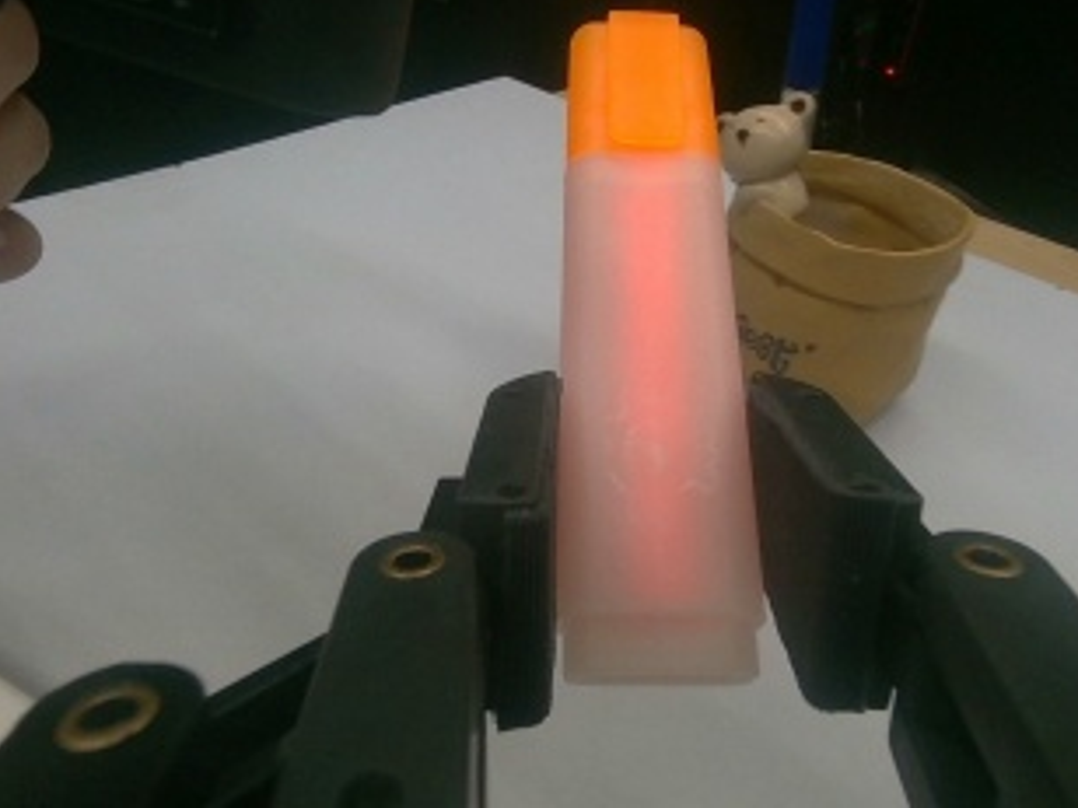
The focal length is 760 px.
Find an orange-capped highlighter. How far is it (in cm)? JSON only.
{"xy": [656, 519], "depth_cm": 8.4}
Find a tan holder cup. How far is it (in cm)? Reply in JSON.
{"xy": [845, 267], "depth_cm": 22.8}
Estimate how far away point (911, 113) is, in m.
1.867
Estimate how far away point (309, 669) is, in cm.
6.3
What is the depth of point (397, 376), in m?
0.289
